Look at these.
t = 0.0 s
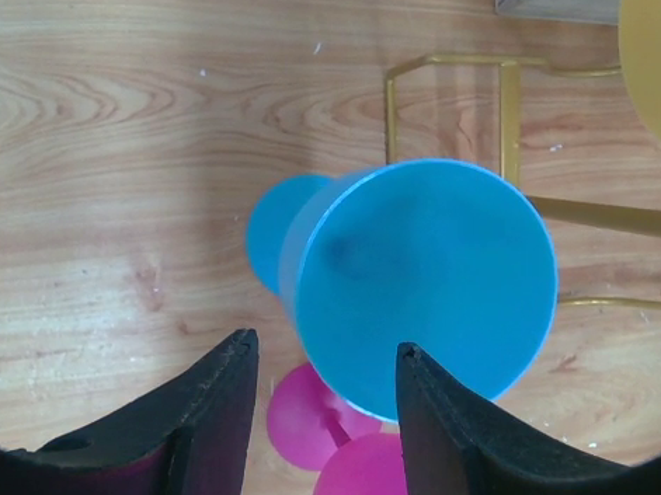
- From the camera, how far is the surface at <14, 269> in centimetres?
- 28.1 cm from the camera.
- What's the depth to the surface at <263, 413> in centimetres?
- 32.6 cm from the camera.
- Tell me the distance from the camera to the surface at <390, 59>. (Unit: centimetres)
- It's roughly 32.0 cm from the lens.
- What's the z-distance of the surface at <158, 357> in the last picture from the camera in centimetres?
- 30.5 cm or so.
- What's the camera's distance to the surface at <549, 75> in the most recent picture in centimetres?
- 34.8 cm from the camera.
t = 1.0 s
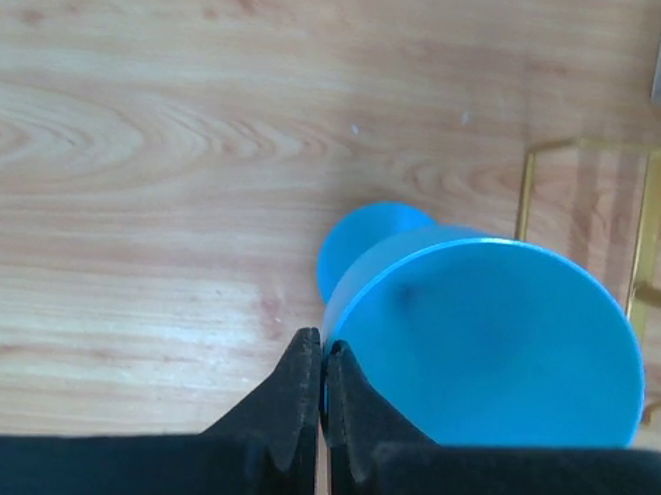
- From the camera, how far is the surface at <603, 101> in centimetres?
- 32.6 cm from the camera.
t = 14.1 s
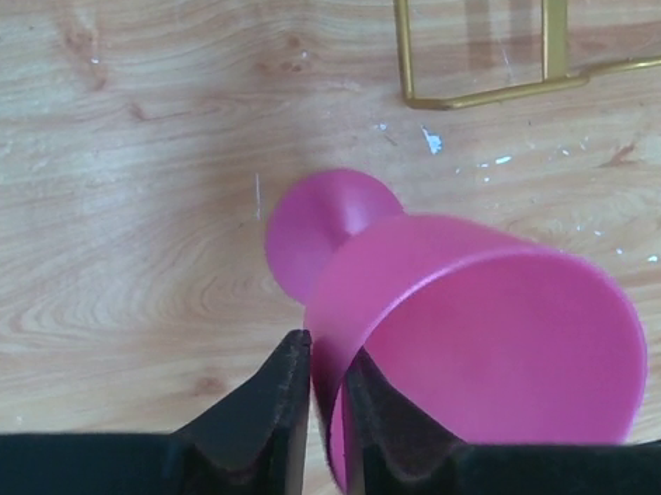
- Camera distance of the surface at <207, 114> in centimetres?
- Maybe 25.6 cm.
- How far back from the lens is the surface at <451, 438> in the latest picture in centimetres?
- I'd estimate 8.0 cm.
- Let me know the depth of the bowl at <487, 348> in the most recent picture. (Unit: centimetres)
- It's 16.9 cm away.
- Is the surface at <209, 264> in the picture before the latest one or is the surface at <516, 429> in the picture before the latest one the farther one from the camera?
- the surface at <209, 264> in the picture before the latest one
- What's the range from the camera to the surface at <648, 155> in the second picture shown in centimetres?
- Maybe 33.0 cm.
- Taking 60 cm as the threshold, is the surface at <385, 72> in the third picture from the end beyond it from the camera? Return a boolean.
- false
